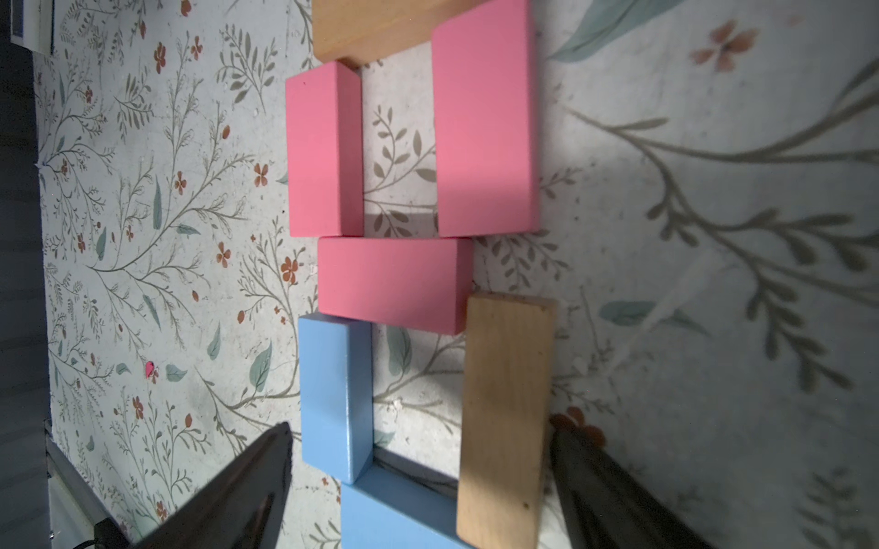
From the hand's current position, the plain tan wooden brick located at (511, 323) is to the right.
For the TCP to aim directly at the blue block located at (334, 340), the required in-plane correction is 4 centimetres to the left and 1 centimetre up.
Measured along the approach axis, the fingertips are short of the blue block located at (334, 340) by 3 centimetres.
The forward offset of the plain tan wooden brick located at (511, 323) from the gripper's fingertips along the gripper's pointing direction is 1 centimetre.
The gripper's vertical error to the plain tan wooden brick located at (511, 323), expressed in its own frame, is 4 centimetres up.
